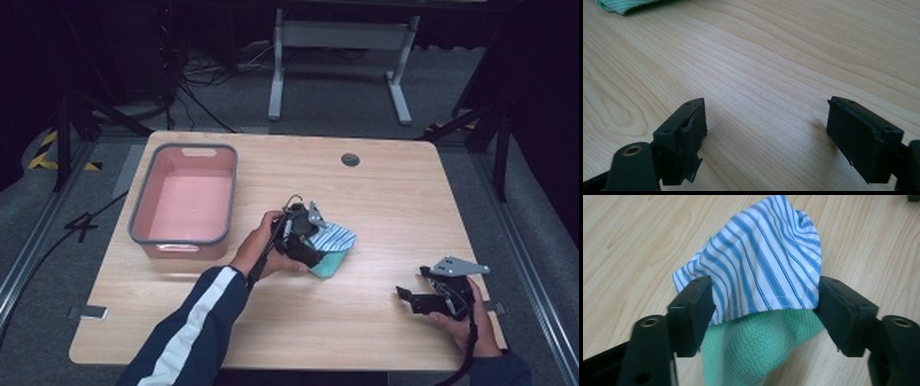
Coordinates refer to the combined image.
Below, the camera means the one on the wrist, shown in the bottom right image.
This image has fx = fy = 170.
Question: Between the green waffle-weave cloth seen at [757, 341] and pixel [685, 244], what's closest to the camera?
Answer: green waffle-weave cloth seen at [757, 341]

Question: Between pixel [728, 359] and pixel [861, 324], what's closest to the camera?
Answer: pixel [861, 324]

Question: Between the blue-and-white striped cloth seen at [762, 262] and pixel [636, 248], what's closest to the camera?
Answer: blue-and-white striped cloth seen at [762, 262]

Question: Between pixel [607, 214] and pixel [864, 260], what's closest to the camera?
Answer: pixel [864, 260]

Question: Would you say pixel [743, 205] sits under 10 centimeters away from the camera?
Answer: No

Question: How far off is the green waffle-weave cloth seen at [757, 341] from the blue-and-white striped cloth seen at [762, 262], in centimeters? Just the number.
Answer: 4.1

